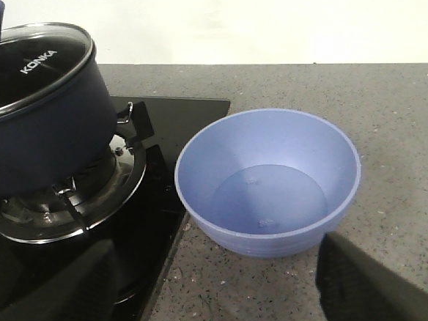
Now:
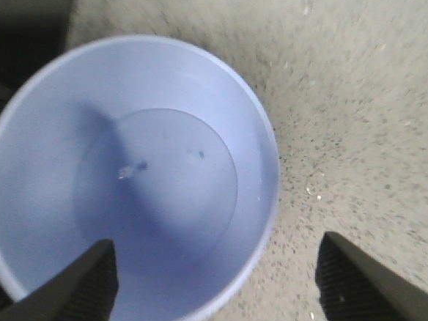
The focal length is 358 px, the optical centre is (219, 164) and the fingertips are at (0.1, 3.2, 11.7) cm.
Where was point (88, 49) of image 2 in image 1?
[239, 114]
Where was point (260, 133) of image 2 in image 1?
[349, 164]
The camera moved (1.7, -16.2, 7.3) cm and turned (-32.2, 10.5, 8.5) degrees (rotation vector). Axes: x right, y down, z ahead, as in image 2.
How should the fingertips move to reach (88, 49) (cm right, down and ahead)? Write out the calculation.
Same point in image 1: (239, 114)
Lens distortion: small
With the camera's turn undone = (239, 114) rotated by (32.2, -10.5, -8.5) degrees = (139, -137)
Parallax in y = -137 - 49 = -186 px
Pixels from centre = -137 - 164 = -301 px
Depth = (focal length * move down - pixels from centre * move ahead) / parallax = (358 * (-16.2) - (-301) * 7.3) / (-186) = (-5799.6 - (-2197.3)) / (-186) = -3602.3 / (-186) = 19.4 cm
Right of the camera = (x - centre x) * depth / focal length = (88 - 219) * 19.4 / 358 = -7.1 cm
Down from the camera = (y - centre y) * depth / focal length = (49 - 164) * 19.4 / 358 = -6.2 cm
From the fingertips = (right, down, depth) - fingertips = (-7.1, -6.2, 19.4) - (0.1, 3.2, 11.7) = (-7.2, -9.4, 7.7) cm
Between the fingers? no
